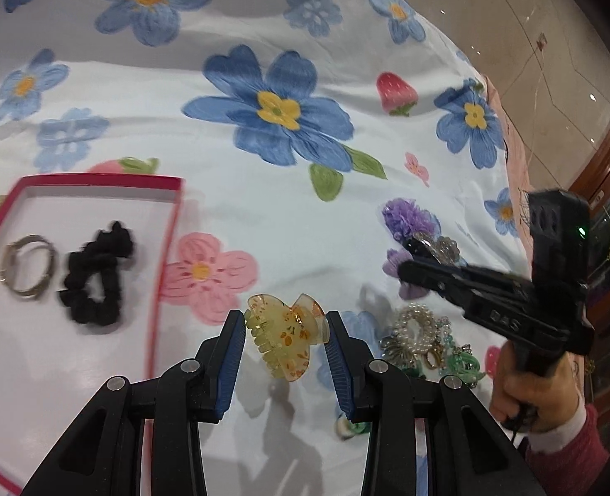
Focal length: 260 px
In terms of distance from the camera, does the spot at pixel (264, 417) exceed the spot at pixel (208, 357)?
Yes.
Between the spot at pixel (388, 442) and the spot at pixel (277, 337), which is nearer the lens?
spot at pixel (388, 442)
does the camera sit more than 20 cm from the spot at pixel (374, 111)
Yes.
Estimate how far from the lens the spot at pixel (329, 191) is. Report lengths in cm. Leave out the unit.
30.4
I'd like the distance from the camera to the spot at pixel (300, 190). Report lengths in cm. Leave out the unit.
28.5
